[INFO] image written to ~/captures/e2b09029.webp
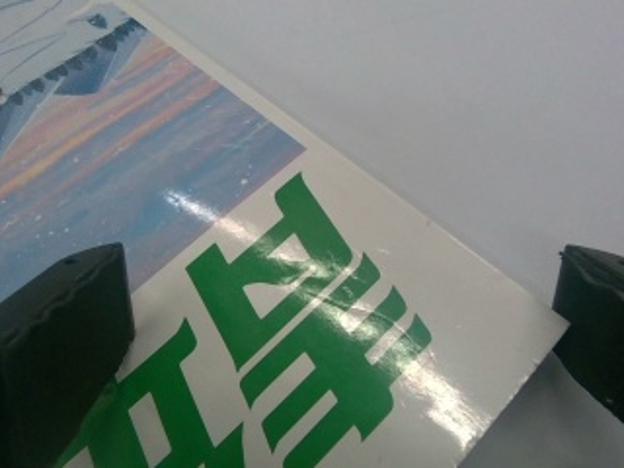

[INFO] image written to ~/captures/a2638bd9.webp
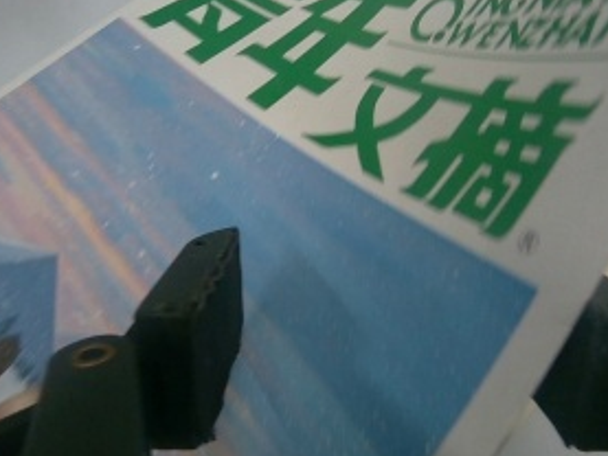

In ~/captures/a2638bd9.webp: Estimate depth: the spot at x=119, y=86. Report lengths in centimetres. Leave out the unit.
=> 16.4
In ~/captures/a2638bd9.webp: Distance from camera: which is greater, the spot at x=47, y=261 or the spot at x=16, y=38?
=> spot at x=16, y=38
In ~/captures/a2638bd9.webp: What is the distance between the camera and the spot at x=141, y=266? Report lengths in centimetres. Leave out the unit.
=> 11.7
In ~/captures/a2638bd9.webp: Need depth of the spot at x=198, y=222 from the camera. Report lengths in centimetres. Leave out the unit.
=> 11.2
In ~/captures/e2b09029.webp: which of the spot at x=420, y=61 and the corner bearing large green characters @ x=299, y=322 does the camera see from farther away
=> spot at x=420, y=61
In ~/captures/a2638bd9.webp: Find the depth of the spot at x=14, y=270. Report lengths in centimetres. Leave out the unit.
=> 12.3
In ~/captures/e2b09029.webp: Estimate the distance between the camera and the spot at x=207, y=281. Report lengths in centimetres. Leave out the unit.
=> 9.7
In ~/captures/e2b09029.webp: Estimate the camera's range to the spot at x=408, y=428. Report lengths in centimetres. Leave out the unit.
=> 7.8
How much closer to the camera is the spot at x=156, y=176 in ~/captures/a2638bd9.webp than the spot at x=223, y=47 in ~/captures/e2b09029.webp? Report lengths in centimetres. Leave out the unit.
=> 2.2
